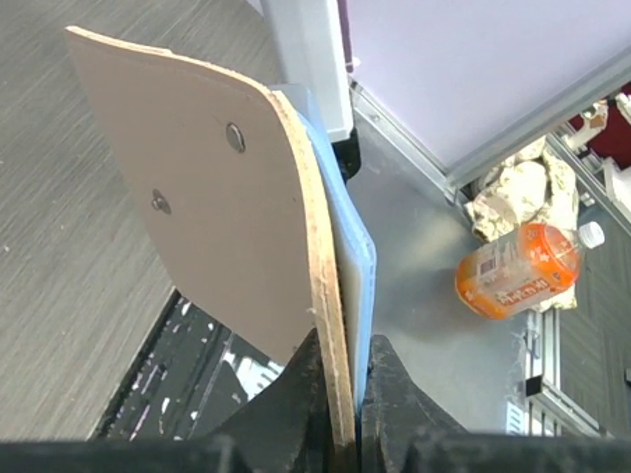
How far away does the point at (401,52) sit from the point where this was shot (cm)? 86.3 centimetres
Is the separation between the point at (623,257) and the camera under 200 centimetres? no
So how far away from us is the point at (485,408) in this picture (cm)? 77.2 centimetres
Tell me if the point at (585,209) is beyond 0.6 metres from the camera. yes
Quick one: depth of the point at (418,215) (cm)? 87.3 centimetres
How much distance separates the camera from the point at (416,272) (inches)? 31.7 inches
